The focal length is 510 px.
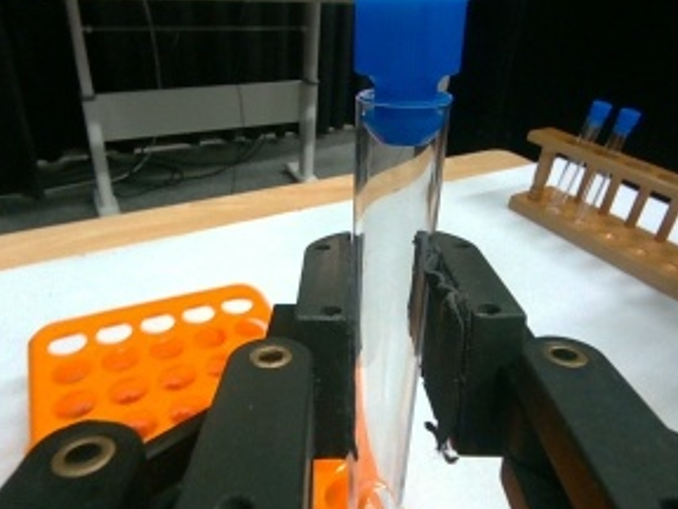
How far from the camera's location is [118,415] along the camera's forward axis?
22.2 cm

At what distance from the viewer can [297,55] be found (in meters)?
2.241

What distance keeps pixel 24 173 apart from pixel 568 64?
152.7 centimetres

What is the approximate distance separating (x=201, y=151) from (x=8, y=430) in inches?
82.43

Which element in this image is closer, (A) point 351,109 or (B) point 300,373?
(B) point 300,373

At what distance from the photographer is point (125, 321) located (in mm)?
278

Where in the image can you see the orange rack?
(135, 354)

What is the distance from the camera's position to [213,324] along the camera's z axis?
281mm

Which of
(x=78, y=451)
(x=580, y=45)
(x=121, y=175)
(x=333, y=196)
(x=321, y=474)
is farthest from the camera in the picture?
(x=121, y=175)

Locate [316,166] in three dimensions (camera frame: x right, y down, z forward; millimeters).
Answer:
(-97, -381, 2224)

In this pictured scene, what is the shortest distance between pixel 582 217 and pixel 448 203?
0.133 meters

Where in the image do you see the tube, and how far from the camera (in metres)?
(401, 163), 0.069 metres

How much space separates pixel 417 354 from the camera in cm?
9.0

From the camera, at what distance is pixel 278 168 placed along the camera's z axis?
2177 millimetres

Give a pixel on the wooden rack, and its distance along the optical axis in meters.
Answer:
(662, 229), 0.474 meters

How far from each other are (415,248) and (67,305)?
348mm

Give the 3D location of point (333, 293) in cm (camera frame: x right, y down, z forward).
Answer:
(-0.1, 0.6, 8.0)

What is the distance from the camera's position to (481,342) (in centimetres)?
7.3

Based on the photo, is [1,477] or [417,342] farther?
[1,477]

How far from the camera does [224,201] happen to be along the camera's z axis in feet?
1.827
